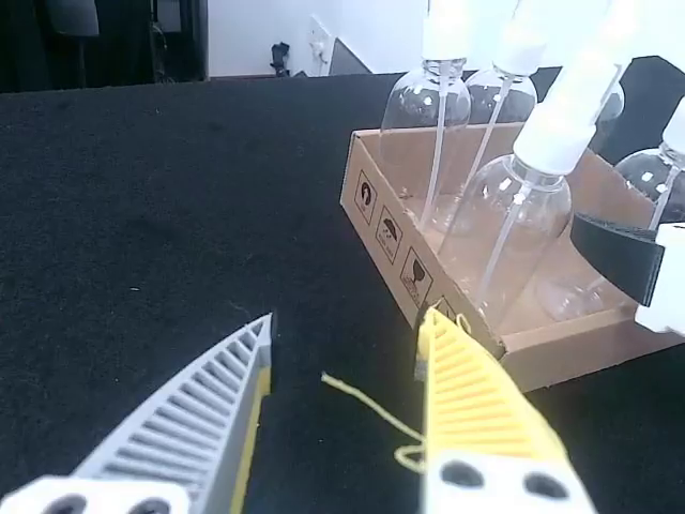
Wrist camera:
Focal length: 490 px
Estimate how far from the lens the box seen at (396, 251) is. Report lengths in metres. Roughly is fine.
0.25 metres

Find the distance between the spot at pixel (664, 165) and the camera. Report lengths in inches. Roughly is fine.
9 inches

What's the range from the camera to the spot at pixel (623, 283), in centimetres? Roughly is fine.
20 centimetres

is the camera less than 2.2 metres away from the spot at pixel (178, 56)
Yep

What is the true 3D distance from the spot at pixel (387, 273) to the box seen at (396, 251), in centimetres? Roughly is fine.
2 centimetres

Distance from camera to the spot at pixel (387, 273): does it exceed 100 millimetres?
Yep

